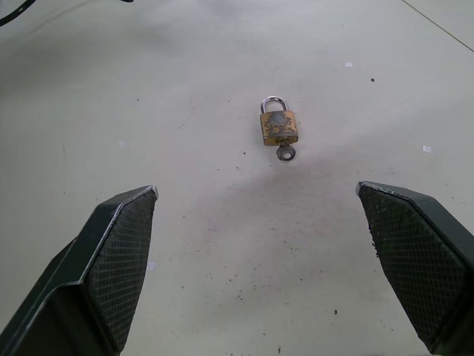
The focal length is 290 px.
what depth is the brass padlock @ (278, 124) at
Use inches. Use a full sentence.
The brass padlock @ (278, 124) sits 7.9in from the camera.
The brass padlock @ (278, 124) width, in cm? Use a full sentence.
To fit around the brass padlock @ (278, 124), the fingers should spread 2.3cm.
